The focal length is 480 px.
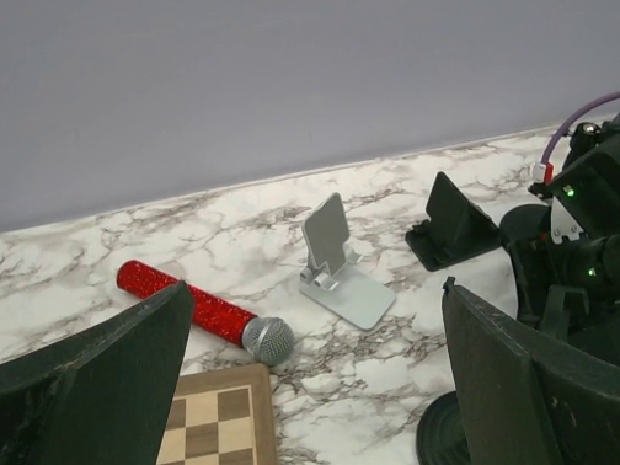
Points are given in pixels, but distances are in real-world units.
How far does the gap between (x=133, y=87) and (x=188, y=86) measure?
0.217ft

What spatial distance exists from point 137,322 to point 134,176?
2.056 feet

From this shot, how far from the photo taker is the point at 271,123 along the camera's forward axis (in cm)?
69.0

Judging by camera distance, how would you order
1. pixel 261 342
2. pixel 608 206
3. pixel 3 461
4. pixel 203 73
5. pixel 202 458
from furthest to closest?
pixel 203 73 → pixel 261 342 → pixel 202 458 → pixel 608 206 → pixel 3 461

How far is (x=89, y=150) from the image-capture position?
2.136 ft

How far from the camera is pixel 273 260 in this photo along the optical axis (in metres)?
0.634

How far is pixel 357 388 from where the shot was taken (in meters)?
0.506

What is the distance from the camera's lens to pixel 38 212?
698 millimetres

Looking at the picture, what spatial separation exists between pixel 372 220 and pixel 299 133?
0.556 feet

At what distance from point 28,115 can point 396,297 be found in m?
0.496

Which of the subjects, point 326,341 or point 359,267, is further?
point 359,267

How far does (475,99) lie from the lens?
0.748 metres

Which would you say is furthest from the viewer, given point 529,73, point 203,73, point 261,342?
point 529,73

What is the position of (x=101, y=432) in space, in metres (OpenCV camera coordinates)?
(-0.041, 0.039, 0.096)

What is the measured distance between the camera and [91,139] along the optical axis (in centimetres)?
64.1

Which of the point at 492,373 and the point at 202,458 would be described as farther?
the point at 202,458

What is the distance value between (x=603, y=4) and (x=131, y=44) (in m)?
0.658

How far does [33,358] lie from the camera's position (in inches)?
3.67

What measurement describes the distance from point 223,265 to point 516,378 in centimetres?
56.5

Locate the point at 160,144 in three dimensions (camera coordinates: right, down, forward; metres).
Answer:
(-0.204, -0.120, 0.671)

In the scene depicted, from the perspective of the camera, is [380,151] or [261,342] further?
[380,151]

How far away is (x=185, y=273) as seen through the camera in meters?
0.626

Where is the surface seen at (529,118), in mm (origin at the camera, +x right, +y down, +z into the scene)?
(377, -195, 804)
